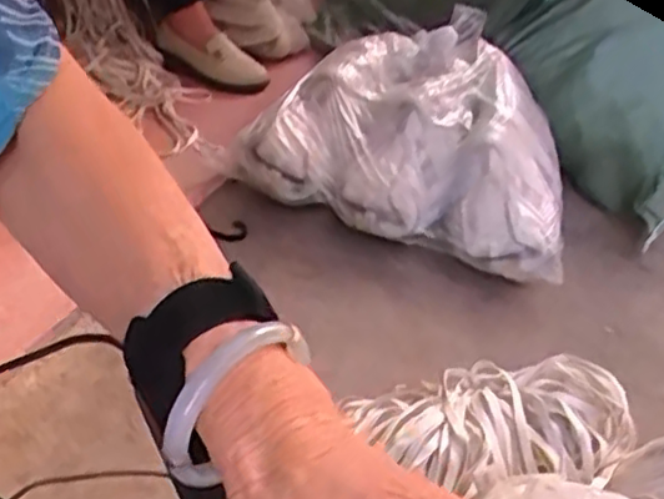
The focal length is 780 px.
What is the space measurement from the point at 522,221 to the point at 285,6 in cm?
87.8

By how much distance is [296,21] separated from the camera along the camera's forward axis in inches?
66.68

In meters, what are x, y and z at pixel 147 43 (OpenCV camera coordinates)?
(-0.354, -0.398, 1.526)

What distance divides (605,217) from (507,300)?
0.433m

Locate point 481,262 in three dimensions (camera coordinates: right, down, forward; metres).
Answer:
(0.216, 0.019, 1.130)

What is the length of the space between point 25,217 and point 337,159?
0.861 m

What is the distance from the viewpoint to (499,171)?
1173mm

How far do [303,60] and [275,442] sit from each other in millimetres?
1482

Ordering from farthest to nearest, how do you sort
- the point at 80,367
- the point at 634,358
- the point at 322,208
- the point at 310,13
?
the point at 310,13 → the point at 322,208 → the point at 634,358 → the point at 80,367

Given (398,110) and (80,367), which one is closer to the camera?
(80,367)

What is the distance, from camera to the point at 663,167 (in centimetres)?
109.5

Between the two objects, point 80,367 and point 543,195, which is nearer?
point 80,367

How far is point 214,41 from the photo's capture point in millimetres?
1533

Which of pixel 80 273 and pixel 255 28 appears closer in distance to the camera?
pixel 80 273

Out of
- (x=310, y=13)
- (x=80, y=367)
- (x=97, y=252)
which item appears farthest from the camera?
(x=310, y=13)

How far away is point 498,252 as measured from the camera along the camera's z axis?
3.754 ft

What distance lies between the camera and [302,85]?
1.249 meters

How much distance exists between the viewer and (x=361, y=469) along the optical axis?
0.250 meters

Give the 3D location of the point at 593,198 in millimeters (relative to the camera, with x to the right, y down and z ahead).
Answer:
(471, -91, 1406)

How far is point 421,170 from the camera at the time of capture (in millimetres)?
1141

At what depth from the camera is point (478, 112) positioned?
126.9 centimetres

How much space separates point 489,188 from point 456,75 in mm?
256

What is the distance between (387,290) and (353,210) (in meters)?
0.149
